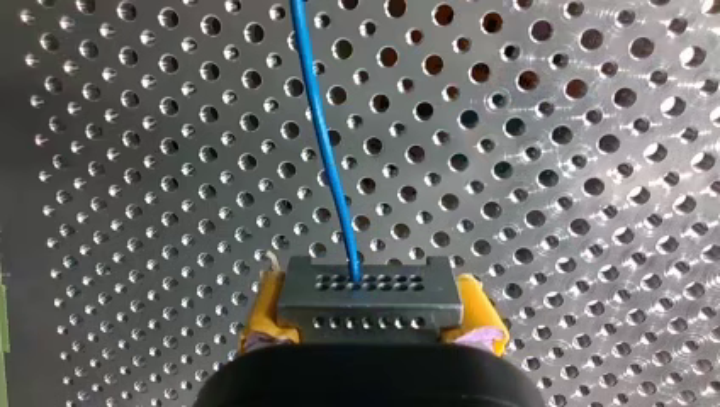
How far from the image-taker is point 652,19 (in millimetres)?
201

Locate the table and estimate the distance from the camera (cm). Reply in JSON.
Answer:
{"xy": [551, 170], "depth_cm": 23.3}

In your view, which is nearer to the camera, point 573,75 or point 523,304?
point 573,75

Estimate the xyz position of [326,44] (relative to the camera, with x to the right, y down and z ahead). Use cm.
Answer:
(-1.5, -7.6, 22.4)

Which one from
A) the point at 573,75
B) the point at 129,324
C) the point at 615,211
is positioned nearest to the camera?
the point at 573,75

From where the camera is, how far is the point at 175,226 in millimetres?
273

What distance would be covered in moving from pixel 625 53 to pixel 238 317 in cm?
23.0

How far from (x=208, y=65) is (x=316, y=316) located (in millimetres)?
167

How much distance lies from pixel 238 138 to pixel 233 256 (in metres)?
0.066

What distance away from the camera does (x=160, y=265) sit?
284 millimetres

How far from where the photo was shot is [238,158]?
25.2 centimetres

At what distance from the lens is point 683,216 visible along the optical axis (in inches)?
8.99

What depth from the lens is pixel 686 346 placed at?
0.833 feet

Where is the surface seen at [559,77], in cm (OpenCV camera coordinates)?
(8.3, -5.9, 21.5)

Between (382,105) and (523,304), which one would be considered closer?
(382,105)

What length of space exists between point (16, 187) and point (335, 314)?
0.819ft

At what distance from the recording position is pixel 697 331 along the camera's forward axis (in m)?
0.249

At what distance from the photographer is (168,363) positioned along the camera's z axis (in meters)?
0.313

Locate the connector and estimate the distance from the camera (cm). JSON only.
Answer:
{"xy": [369, 294], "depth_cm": 11.6}
